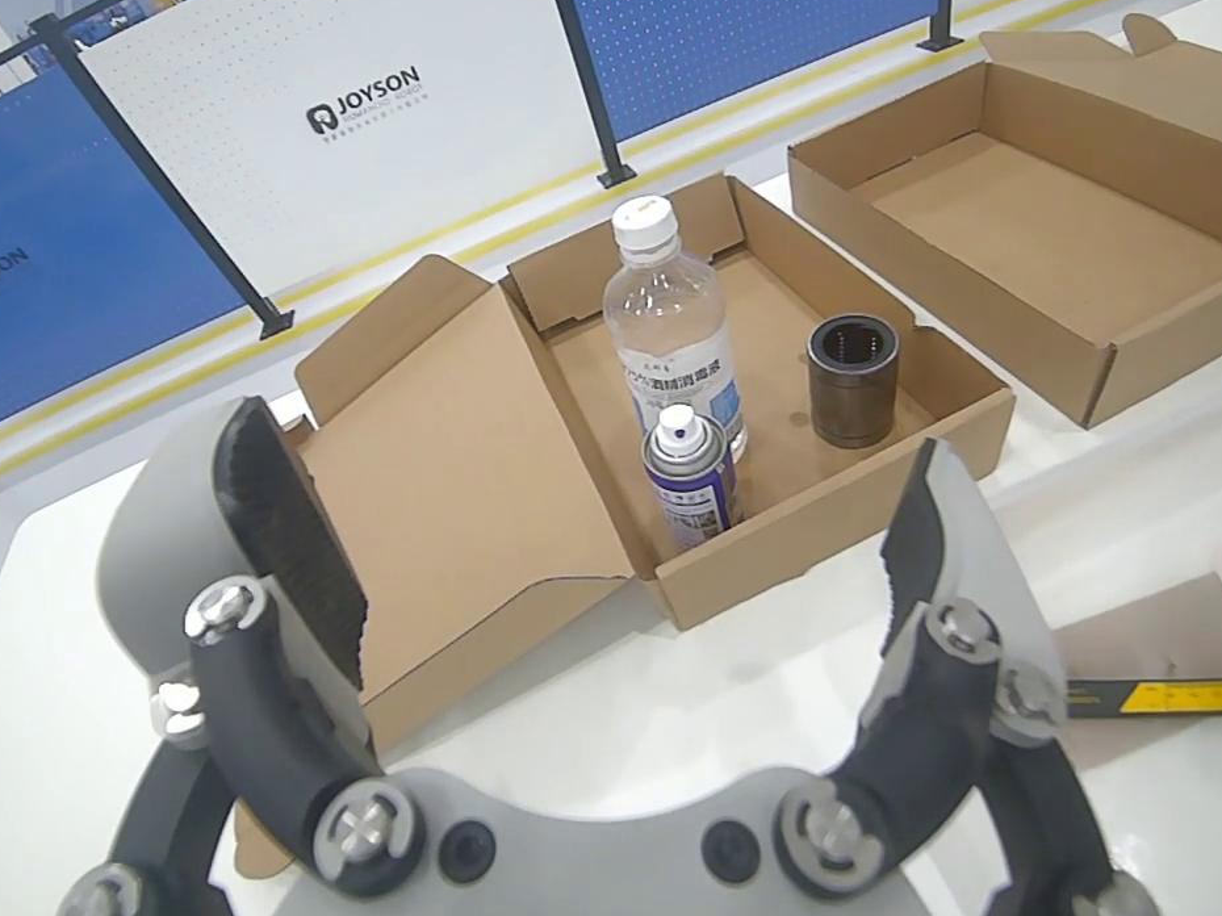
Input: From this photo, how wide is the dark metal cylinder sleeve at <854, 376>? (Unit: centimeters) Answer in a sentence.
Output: From the image, the width of the dark metal cylinder sleeve at <854, 376> is estimated at 4.8 centimeters.
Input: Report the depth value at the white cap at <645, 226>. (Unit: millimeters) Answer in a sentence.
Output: The white cap at <645, 226> sits 298 millimeters from the camera.
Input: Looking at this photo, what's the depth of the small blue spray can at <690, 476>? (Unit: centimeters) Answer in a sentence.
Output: From the lens, the small blue spray can at <690, 476> is about 30.4 centimeters away.
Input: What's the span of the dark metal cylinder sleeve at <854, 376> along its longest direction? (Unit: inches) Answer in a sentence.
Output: A ruler laid along the dark metal cylinder sleeve at <854, 376> would read about 3.3 inches.
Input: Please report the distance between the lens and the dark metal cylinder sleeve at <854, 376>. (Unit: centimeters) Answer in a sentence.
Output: Looking through the camera, the dark metal cylinder sleeve at <854, 376> is about 35.0 centimeters away.
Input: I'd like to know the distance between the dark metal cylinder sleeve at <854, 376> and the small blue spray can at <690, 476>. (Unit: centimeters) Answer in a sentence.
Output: Measured point to point, the dark metal cylinder sleeve at <854, 376> and the small blue spray can at <690, 476> are 12.0 centimeters apart.
